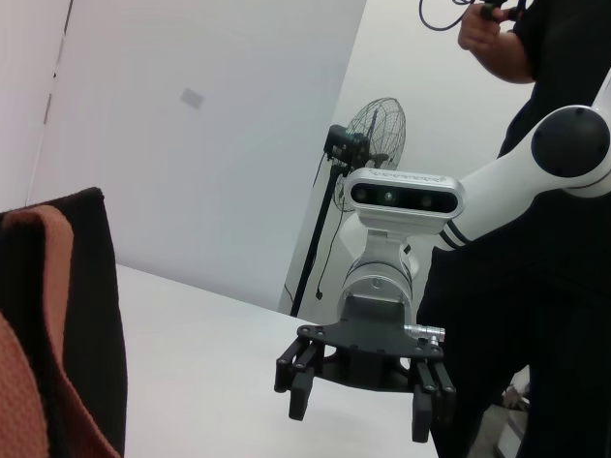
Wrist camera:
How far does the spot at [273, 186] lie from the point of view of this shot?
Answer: 86.3 cm.
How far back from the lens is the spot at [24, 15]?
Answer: 72.0 cm.
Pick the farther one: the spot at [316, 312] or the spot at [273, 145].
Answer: The spot at [316, 312].
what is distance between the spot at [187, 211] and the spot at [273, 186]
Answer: 13.3 cm.
